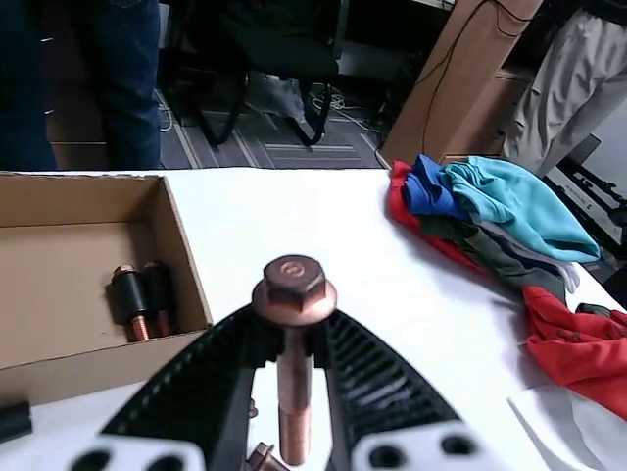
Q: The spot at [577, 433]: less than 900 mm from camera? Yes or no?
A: Yes.
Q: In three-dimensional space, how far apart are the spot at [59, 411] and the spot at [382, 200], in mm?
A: Approximately 396 mm.
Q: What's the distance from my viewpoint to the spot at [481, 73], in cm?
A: Approximately 167.5 cm.
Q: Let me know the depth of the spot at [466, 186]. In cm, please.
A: Approximately 48.7 cm.
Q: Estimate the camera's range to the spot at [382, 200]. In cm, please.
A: Approximately 54.5 cm.
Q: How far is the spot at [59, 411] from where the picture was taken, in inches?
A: Approximately 10.5 in.
